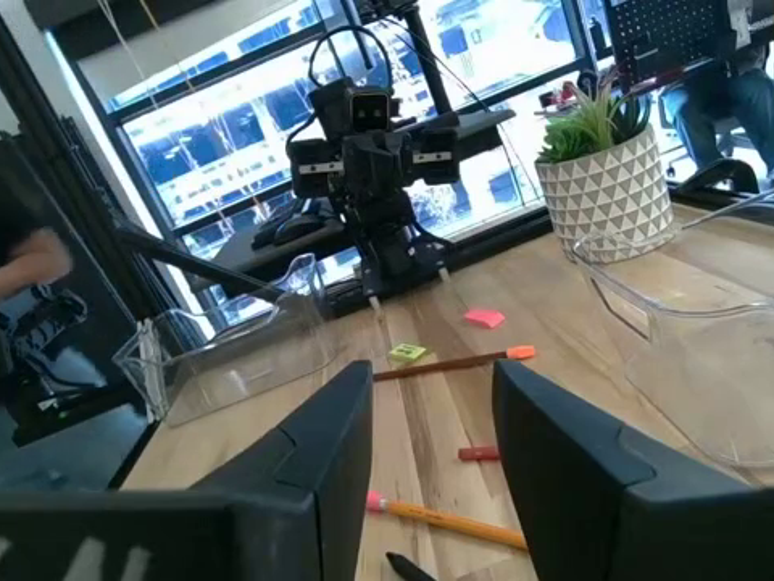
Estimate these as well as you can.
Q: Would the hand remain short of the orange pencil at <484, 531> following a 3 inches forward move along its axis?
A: yep
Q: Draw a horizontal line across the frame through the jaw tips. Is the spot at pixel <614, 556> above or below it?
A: below
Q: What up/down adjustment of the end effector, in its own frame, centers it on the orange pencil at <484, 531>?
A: down by 7.5 inches
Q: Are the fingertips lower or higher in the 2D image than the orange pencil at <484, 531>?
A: higher
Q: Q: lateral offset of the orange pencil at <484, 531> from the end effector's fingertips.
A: right by 1.8 inches
